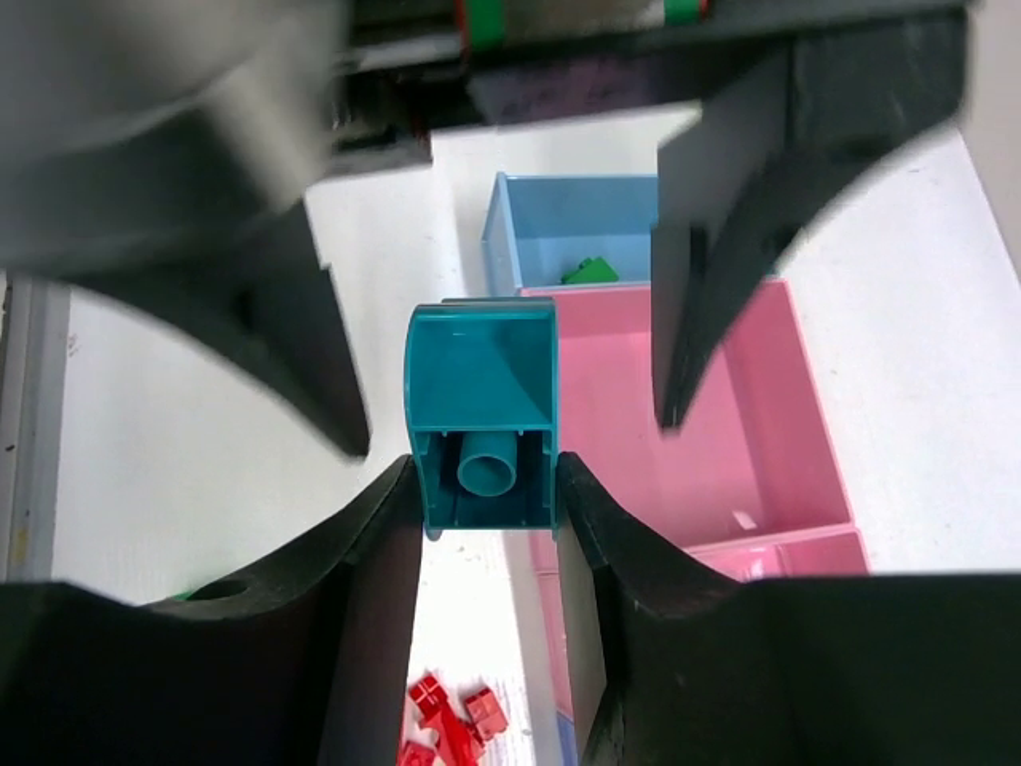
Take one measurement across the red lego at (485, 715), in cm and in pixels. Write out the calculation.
Actual span ~ 2.3 cm
Endpoints: (475, 694), (495, 734)
Apparent span = sqrt((495 - 475)**2 + (734 - 694)**2) = 45 px
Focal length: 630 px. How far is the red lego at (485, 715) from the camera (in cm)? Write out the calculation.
Distance from the camera = focal length * actual span / apparent span = 630 * 2.3 / 45 = 32.2 cm
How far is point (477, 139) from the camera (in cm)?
45.5
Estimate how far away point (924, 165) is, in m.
0.529
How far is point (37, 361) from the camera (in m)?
0.355
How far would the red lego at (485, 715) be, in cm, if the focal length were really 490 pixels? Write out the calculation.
Distance from the camera = focal length * actual span / apparent span = 490 * 2.3 / 45 = 25.0 cm
